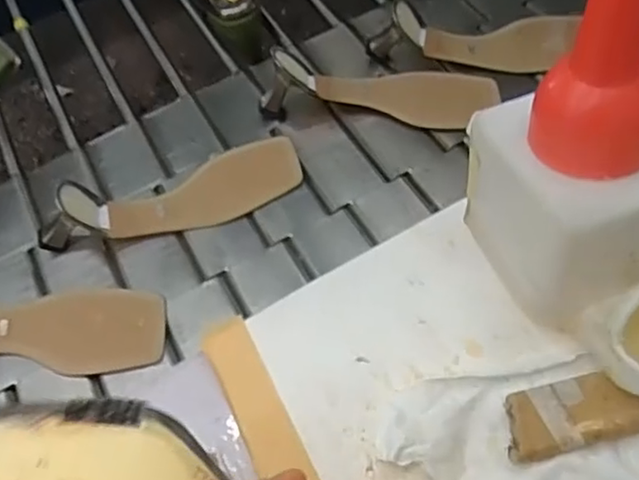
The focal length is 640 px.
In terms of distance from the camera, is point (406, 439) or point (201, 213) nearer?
point (406, 439)

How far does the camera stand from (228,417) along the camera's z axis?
0.430 m

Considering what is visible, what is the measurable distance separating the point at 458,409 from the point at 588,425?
7.8 cm

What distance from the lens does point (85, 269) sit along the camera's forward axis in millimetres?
583

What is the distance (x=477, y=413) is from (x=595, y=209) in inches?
6.10

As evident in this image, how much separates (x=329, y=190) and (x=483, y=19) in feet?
0.922

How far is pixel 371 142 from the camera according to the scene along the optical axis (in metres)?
0.617

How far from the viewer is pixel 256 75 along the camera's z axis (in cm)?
68.7

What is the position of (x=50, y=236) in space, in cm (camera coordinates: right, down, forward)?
(-24.1, -0.3, 57.9)

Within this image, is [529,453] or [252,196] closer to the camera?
[529,453]

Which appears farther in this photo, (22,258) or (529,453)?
(22,258)

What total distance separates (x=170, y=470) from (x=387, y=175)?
41.3 centimetres

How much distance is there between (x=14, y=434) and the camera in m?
0.237

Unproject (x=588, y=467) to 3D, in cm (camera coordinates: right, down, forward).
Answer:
(16.2, 13.7, 37.8)

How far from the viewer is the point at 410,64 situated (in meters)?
0.729

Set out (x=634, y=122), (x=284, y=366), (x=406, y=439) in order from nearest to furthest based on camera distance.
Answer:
(x=634, y=122)
(x=406, y=439)
(x=284, y=366)

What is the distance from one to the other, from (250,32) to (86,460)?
0.576 m

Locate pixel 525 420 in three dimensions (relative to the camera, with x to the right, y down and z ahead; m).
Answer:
(0.127, 0.111, 0.386)

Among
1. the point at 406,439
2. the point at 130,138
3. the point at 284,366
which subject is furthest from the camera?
the point at 130,138

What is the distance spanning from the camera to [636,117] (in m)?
0.342

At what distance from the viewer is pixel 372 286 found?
1.536ft

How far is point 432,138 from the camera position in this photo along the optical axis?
60.7 centimetres

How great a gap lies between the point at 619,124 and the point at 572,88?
0.033 metres
